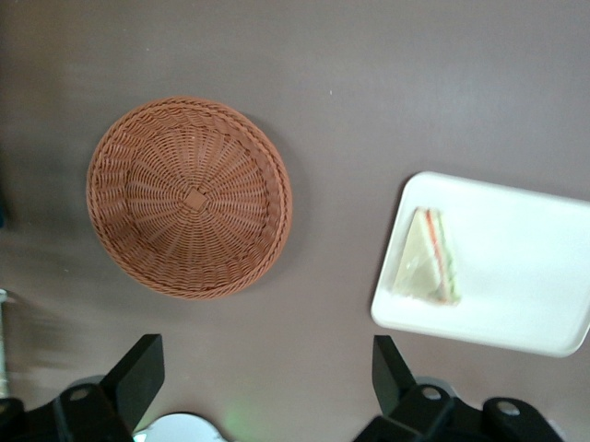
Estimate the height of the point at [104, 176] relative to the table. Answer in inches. Approximately 1.5 in.
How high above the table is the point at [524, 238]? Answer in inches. Approximately 0.0 in.
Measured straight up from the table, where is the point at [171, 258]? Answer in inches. Approximately 0.6 in.
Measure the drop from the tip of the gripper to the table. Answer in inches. Approximately 15.9 in.
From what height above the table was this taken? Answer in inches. Approximately 21.6 in.
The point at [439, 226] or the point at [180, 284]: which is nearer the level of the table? The point at [439, 226].
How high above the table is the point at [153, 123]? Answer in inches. Approximately 1.1 in.
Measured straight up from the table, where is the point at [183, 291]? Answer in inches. Approximately 2.0 in.
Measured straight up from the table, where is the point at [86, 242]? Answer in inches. Approximately 0.0 in.
